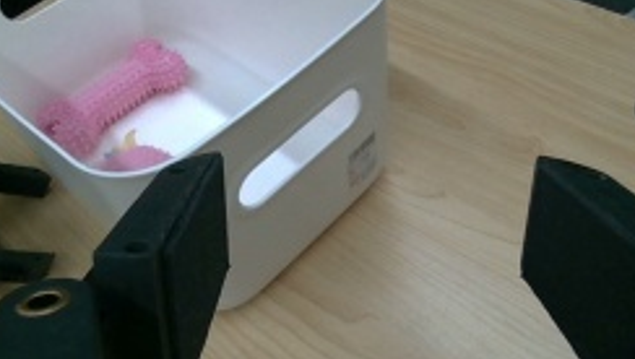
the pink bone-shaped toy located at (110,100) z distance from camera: 43 centimeters
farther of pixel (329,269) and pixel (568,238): pixel (329,269)
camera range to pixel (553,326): 31 centimeters
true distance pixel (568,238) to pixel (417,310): 25 centimeters
